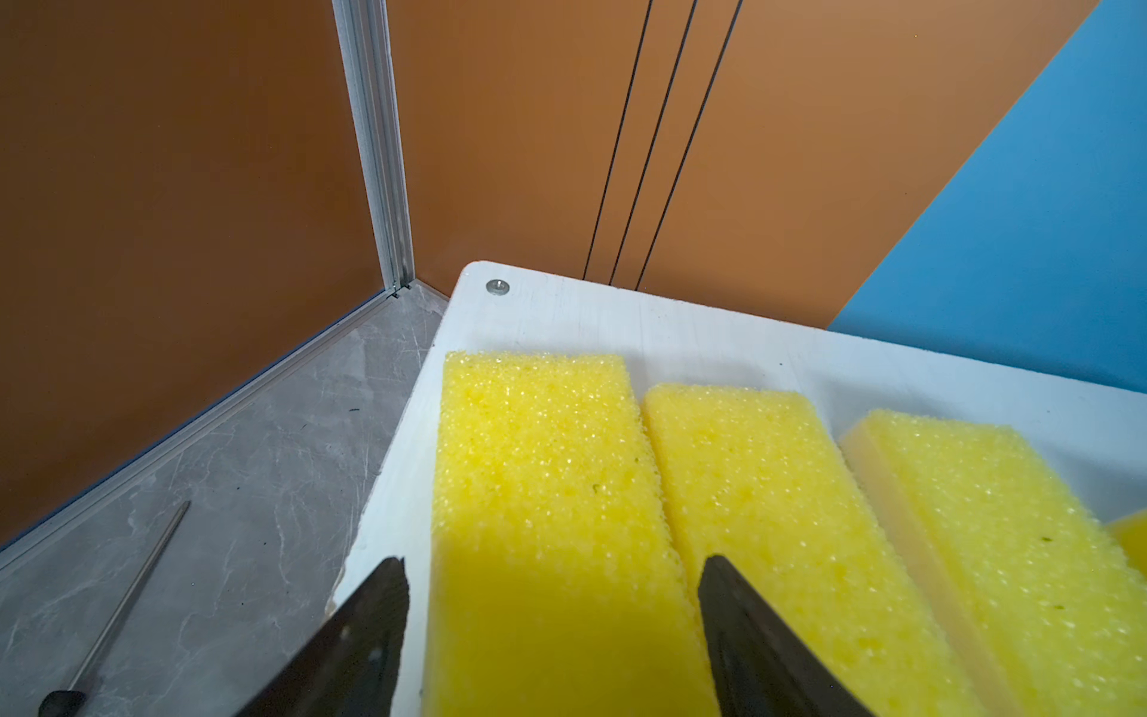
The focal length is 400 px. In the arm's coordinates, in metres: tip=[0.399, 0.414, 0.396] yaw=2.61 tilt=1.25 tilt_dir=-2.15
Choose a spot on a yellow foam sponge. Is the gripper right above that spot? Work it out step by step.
Yellow foam sponge: at (563, 628)
Going straight down, the gripper lands at: (560, 589)
Offset right in the picture ≈ 0.001 m
Offset up in the picture ≈ -0.008 m
Picture right, in the arm's axes = (cos(yaw), sin(yaw)) = (cos(2.61), sin(2.61)) = (-0.862, 0.507)
Picture up, in the arm's axes = (-sin(yaw), cos(yaw)) = (-0.507, -0.862)
Move = offset right · picture right + offset up · picture up = 0.001 · (-0.862, 0.507) + (-0.008) · (-0.507, -0.862) = (0.003, 0.007) m
Goal = tip + move = (0.399, 0.414) + (0.003, 0.007) = (0.402, 0.421) m
Distance to move = √(0.003² + 0.007²) = 0.008 m
Lined up (within 0.02 m)? 0.008 < 0.02, so yes
